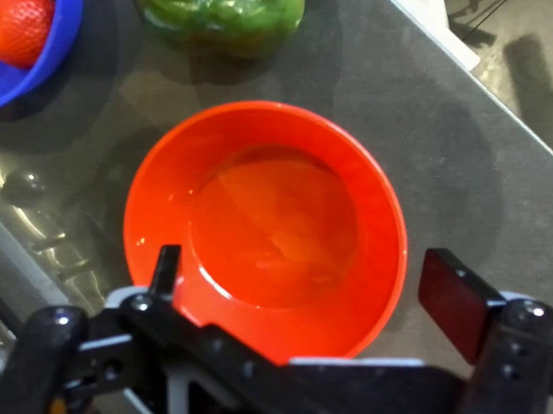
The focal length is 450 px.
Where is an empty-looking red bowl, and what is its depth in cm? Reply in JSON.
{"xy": [271, 229], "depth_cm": 25.6}
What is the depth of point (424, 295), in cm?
16.0
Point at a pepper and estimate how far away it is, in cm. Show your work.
Position in the image: (224, 21)
Opposite edges: (156, 28), (297, 28)
Size in the image = 297 - 156 = 141 px
Real size ≈ 5.8 cm
Depth = focal length · real size / size in the image = 450 · 5.8 / 141 = 18.5 cm
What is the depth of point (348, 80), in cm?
22.9
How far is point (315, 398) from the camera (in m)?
0.075
